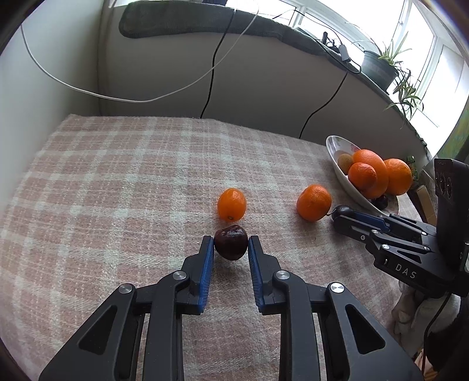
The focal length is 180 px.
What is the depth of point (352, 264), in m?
0.154
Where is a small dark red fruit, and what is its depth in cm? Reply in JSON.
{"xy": [230, 248], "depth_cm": 11.6}
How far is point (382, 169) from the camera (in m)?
0.189
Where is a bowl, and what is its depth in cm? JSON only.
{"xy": [336, 146], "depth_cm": 27.0}
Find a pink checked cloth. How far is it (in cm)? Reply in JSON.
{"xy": [117, 190], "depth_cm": 13.8}
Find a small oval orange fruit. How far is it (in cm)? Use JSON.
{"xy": [231, 204], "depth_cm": 14.2}
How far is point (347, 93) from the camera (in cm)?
34.6
